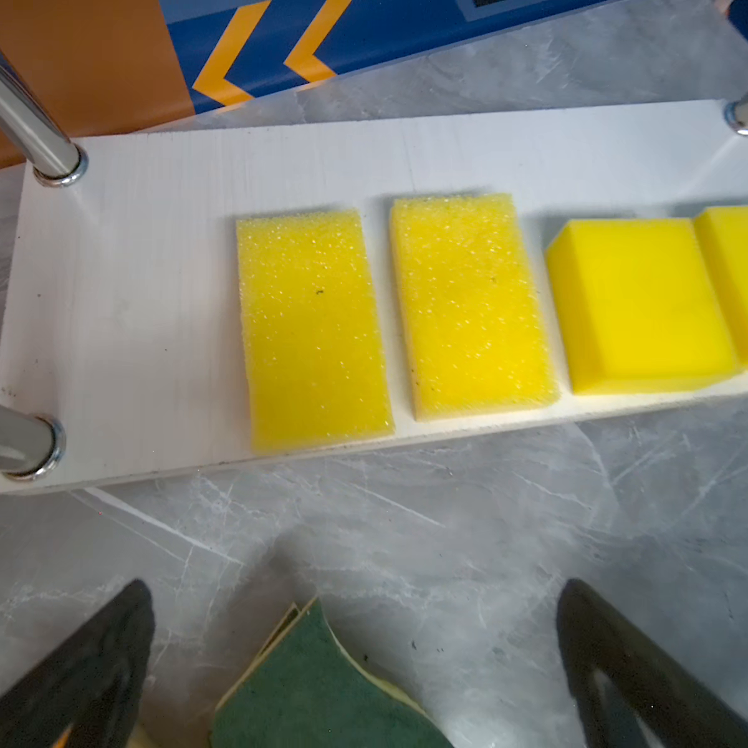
Would the metal post near [20, 107] have to move rightward in the picture to reach its centre?
A) yes B) no
A

If someone blew on the metal post near [20, 107] from the side facing away from the middle of the photo, which way would it drift in the image, right or left?
A) left B) right
B

